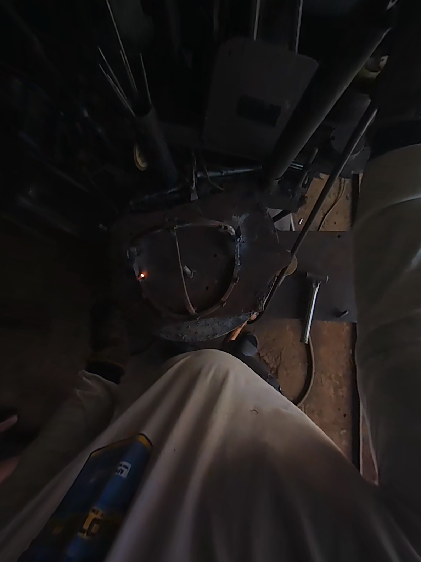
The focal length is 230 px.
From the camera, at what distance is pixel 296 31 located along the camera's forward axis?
18.48 inches

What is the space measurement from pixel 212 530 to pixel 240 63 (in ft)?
2.223

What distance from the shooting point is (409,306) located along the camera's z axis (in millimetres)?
210

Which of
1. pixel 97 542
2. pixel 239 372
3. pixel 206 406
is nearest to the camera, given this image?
pixel 97 542

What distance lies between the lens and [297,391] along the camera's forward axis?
3.958 ft

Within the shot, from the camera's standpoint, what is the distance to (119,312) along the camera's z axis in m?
0.495

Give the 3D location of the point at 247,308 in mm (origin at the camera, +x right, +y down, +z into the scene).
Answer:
(84, 61, 507)

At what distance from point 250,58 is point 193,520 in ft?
2.227

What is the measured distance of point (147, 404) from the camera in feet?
0.935

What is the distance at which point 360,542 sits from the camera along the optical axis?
137 millimetres

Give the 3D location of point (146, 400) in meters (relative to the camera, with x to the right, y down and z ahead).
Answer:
(-0.082, 0.154, 0.292)

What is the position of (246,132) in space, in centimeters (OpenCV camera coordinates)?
(8.3, -34.4, 52.6)

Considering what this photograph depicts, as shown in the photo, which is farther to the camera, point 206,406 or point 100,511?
point 206,406

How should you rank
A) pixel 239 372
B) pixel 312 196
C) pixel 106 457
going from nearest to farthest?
pixel 106 457 → pixel 239 372 → pixel 312 196

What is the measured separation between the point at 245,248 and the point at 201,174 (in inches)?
9.05

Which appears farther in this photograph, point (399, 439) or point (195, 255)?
point (195, 255)

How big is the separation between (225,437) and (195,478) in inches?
2.06

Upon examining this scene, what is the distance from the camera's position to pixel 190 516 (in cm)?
17.1

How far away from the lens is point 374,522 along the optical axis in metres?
0.143

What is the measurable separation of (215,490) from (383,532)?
114 mm

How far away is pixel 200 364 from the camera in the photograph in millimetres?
362

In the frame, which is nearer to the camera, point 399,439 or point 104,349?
point 399,439

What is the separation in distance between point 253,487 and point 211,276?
38.8 cm
